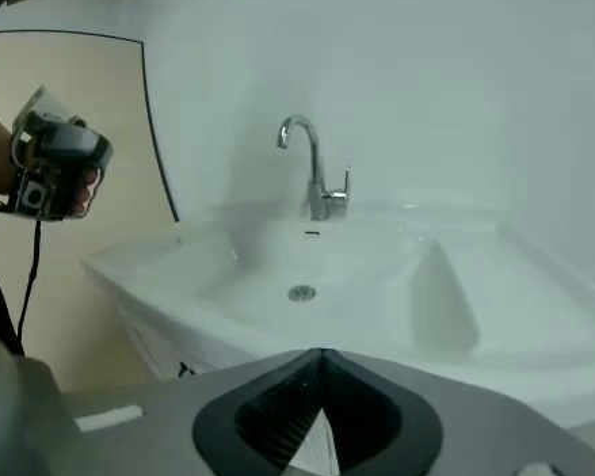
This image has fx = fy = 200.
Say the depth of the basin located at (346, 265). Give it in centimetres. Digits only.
49.1
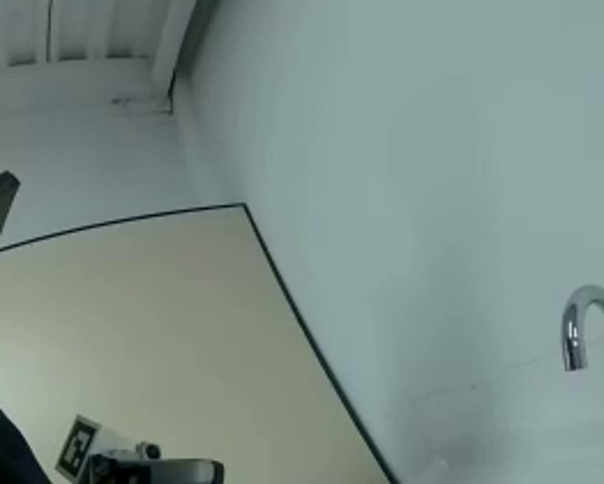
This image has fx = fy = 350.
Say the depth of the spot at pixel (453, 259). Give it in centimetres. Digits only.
63.3
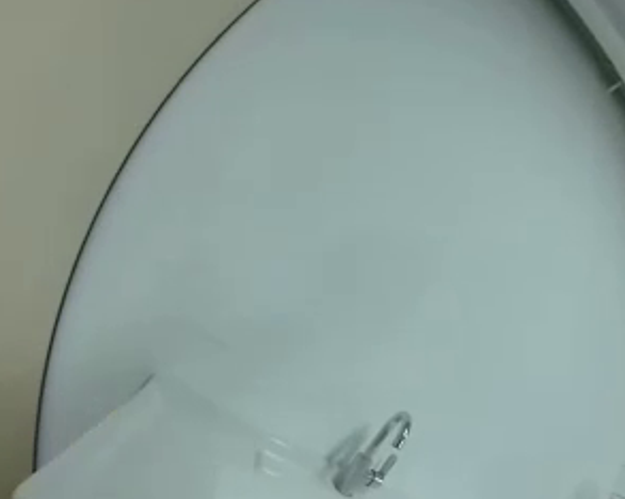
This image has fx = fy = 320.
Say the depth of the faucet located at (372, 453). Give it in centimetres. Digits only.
68.8
